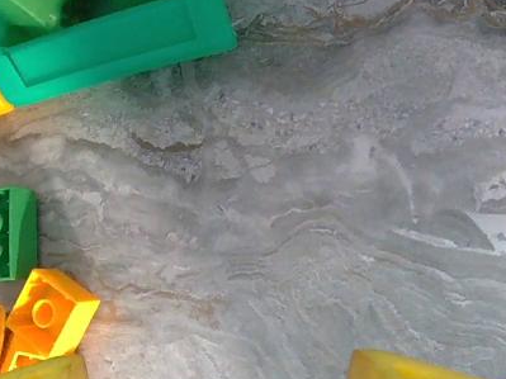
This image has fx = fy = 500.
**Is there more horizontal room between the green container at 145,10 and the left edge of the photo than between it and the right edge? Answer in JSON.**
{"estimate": "no"}

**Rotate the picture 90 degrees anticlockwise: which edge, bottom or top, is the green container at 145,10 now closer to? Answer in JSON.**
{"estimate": "bottom"}

